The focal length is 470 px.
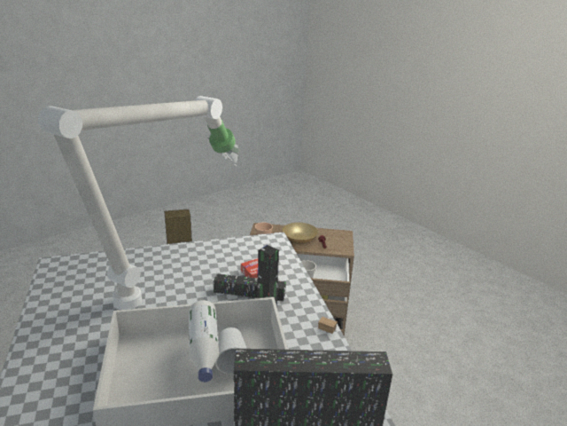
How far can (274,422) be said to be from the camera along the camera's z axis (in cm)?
89.6

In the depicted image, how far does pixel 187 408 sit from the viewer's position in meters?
0.938

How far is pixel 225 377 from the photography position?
3.519ft

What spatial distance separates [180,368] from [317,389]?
1.257 ft

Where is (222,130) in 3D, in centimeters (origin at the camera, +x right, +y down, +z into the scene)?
(-18.7, -25.5, 145.0)

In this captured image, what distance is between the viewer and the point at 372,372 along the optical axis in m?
0.846

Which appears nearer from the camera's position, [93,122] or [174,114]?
[93,122]

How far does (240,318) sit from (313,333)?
19.3 cm

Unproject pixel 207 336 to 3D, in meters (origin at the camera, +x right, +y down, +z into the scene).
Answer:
(-0.167, 0.272, 1.037)

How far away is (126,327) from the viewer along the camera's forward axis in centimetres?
117.8

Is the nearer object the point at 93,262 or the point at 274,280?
the point at 274,280

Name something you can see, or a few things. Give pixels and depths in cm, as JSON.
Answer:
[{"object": "cup", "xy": [228, 343], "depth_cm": 106.6}, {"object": "bottle", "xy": [203, 338], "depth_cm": 103.0}, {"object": "box", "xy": [242, 286], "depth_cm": 133.5}]

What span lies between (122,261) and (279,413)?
0.581m

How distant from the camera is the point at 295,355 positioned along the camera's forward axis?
87.6 cm

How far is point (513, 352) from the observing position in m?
2.488

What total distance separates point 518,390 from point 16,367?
216.2 centimetres

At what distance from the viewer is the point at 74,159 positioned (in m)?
1.010

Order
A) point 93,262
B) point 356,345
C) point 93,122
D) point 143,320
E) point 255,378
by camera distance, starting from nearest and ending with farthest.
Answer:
point 255,378, point 93,122, point 143,320, point 93,262, point 356,345
